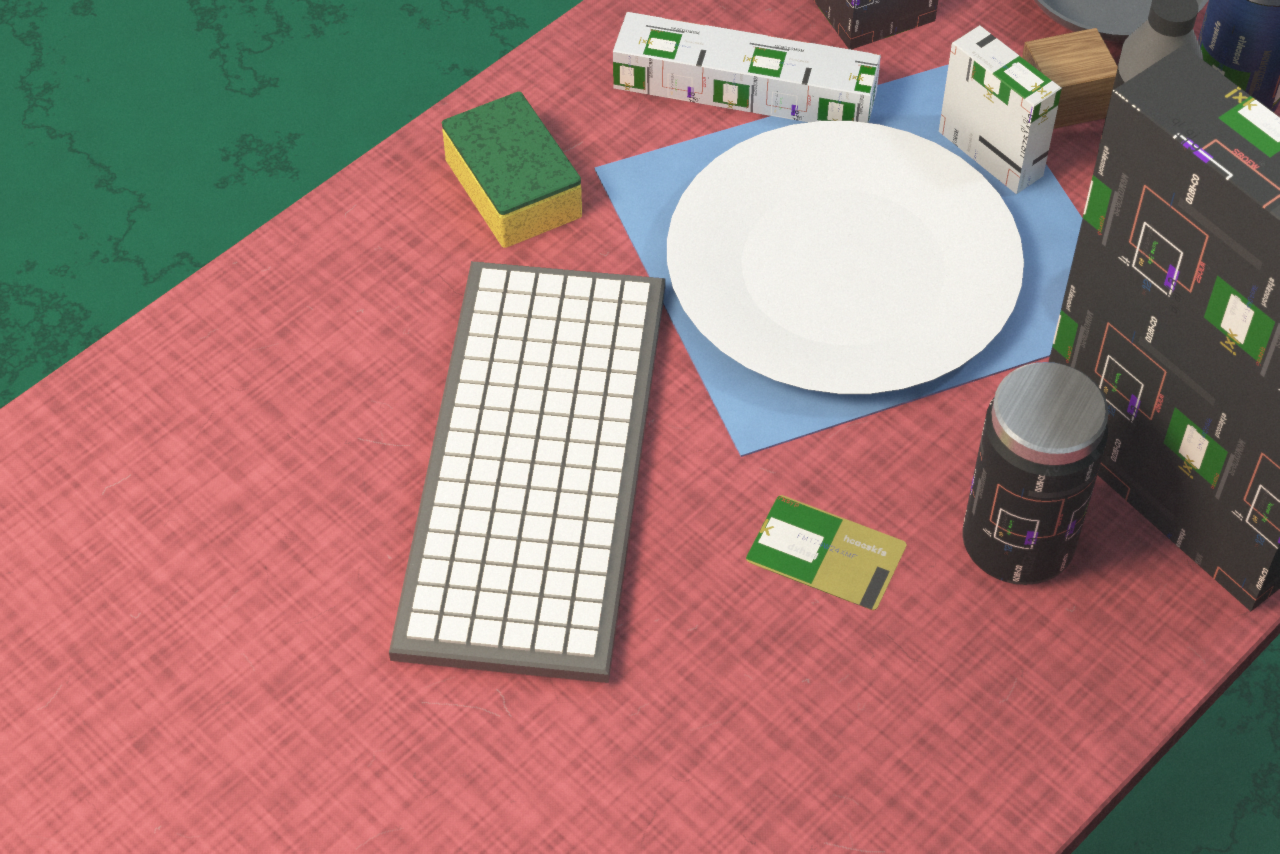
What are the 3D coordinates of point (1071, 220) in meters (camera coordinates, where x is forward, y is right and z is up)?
(1.522, 0.294, 0.141)

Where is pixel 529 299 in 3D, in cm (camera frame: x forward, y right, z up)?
(146.1, -7.2, 8.3)

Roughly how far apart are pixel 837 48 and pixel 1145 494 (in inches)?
15.85

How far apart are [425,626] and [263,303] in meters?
0.289

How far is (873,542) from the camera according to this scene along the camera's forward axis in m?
1.372

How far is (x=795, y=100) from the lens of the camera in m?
1.561

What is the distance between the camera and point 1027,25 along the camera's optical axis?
5.363 feet

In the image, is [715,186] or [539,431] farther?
[715,186]

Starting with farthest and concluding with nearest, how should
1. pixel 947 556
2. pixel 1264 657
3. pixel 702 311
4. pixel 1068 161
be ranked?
1. pixel 1264 657
2. pixel 1068 161
3. pixel 702 311
4. pixel 947 556

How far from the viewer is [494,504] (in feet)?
4.498

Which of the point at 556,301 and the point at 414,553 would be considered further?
the point at 556,301

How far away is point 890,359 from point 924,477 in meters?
0.086

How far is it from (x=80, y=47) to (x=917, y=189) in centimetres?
172.2

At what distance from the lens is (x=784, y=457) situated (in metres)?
1.410

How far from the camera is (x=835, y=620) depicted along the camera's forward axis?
1341mm

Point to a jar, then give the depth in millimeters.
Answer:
[1035,472], 1255 millimeters

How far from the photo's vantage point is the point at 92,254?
8.961 ft

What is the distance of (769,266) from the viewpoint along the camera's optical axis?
149.4cm
